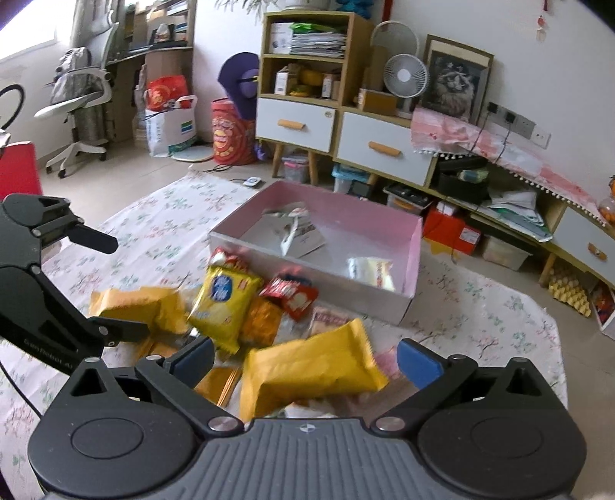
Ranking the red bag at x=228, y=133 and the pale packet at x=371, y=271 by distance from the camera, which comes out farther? The red bag.
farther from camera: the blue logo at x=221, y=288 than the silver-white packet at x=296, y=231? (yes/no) No.
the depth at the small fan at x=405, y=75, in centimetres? Its depth is about 84.4 cm.
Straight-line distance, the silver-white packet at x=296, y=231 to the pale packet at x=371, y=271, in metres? I get 0.106 m.
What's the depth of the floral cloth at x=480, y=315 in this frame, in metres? That's 0.336 m.
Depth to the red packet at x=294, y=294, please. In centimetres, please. The red packet at x=294, y=294 sits about 29.1 cm away.
